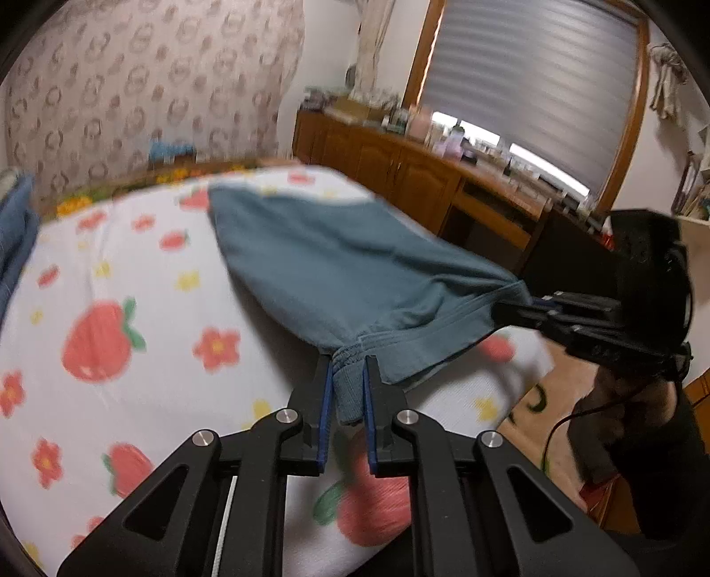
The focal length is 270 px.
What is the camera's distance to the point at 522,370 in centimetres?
22.2

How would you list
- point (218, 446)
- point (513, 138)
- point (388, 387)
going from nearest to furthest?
point (218, 446)
point (388, 387)
point (513, 138)

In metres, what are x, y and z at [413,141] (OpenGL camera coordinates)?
(0.397, 0.952, -1.420)

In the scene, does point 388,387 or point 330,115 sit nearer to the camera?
point 388,387

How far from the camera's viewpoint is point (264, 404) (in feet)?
0.505

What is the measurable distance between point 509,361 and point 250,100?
2.100 metres

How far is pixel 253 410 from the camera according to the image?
149 mm

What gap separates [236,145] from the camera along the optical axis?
1648 mm

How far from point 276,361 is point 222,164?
1356 mm

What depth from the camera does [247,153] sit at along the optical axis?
173.1 centimetres

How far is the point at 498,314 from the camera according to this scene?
0.194 meters

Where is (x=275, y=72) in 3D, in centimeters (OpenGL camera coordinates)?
(-51.0, 162.5, -141.4)

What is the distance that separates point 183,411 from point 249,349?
0.211 feet

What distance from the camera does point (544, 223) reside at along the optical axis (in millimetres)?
705

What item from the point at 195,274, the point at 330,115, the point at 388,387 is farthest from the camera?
the point at 330,115

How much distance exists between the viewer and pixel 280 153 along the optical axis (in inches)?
76.20

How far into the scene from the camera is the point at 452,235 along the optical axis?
1.440 m

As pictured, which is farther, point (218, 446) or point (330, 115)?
point (330, 115)

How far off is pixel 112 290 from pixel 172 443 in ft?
0.508

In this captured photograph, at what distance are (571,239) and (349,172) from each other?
137.3 centimetres

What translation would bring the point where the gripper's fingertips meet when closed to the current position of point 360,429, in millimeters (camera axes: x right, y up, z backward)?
(8, -44, -25)

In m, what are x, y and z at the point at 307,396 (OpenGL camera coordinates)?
(-0.014, -0.033, -0.091)

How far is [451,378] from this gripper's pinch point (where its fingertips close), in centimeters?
10.9

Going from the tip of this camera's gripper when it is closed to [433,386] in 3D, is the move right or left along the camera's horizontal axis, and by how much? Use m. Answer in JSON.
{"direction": "right", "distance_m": 0.064}

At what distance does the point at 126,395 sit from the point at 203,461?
12.7cm

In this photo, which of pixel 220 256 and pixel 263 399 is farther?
pixel 220 256

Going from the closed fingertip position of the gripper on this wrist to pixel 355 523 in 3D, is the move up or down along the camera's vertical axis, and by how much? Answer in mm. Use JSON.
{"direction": "down", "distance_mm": 83}
